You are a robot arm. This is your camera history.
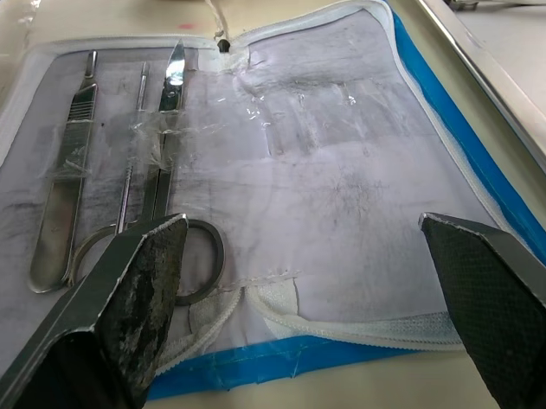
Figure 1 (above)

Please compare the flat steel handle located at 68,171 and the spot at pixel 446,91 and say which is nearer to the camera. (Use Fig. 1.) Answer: flat steel handle located at 68,171
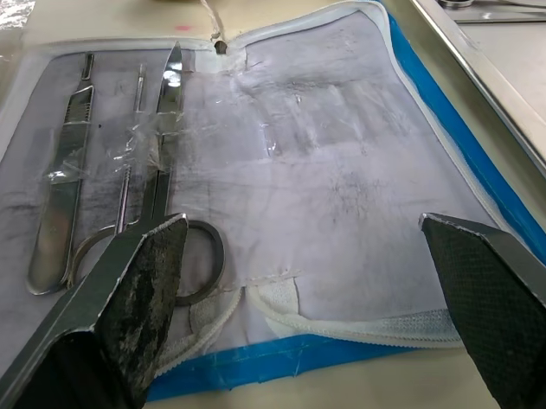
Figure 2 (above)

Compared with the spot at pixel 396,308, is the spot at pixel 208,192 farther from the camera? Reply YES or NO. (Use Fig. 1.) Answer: YES
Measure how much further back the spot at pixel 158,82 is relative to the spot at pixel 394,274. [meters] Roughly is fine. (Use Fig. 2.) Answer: 0.05
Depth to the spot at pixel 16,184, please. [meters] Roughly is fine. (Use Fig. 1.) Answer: 0.11
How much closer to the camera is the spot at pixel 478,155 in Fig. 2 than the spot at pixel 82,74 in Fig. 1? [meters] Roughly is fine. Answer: 0.03
